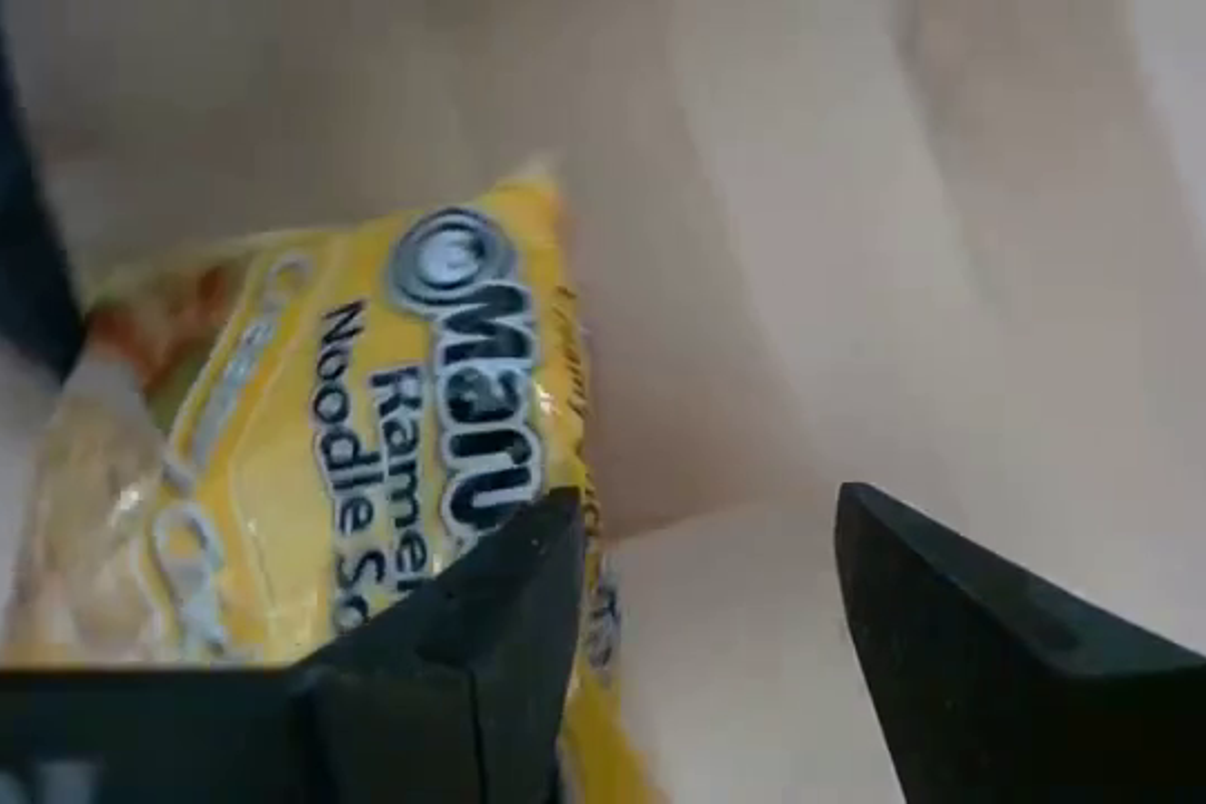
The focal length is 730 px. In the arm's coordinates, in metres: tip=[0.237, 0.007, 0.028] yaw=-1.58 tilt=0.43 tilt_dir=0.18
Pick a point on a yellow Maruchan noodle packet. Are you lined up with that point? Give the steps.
Yellow Maruchan noodle packet: at (322, 409)
Going straight down, the gripper lands at: (706, 507)
Gap right in the picture: about -0.055 m
Gap up in the picture: about 0.016 m
Picture right, in the arm's axes = (cos(yaw), sin(yaw)) = (cos(-1.58), sin(-1.58)) = (-0.009, -1.000)
Picture up, in the arm's axes = (-sin(yaw), cos(yaw)) = (1.000, -0.009)
Move = gap right * picture right + gap up * picture up = -0.055 * (-0.009, -1.000) + 0.016 * (1.000, -0.009) = (0.016, 0.055) m
Target = tip + move = (0.237, 0.007) + (0.016, 0.055) = (0.253, 0.062) m
Length of the move = sqrt(0.016^2 + 0.055^2) = 0.057 m
Lined up (within 0.02 m)? 0.057 >= 0.02, so no
